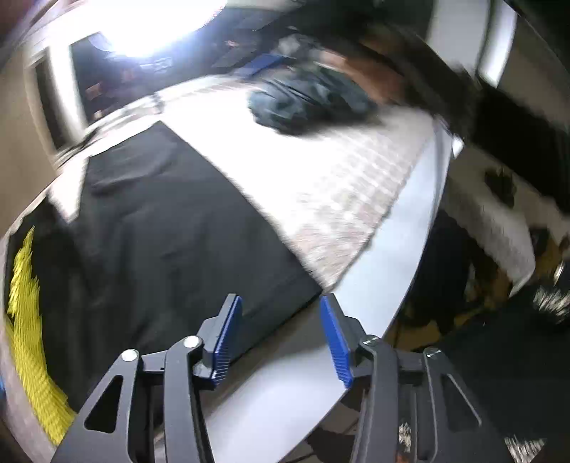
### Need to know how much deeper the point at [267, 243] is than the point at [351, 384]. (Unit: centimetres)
~16.5 centimeters

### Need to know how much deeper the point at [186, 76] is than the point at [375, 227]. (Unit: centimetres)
~33.4 centimeters

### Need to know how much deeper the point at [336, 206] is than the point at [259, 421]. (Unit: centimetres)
~13.5 centimeters

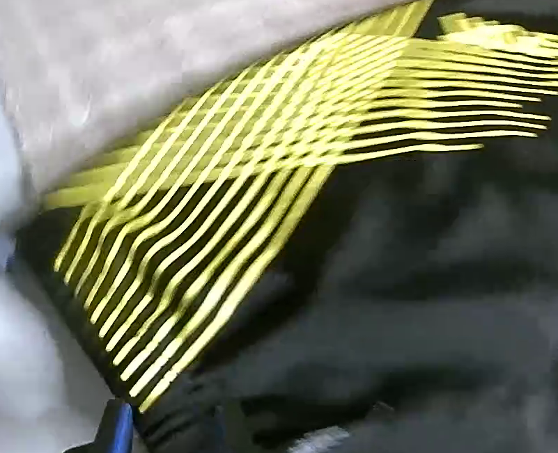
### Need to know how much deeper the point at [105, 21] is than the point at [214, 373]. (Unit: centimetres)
~9.5 centimeters

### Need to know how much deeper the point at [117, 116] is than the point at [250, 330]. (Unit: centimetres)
~5.0 centimeters

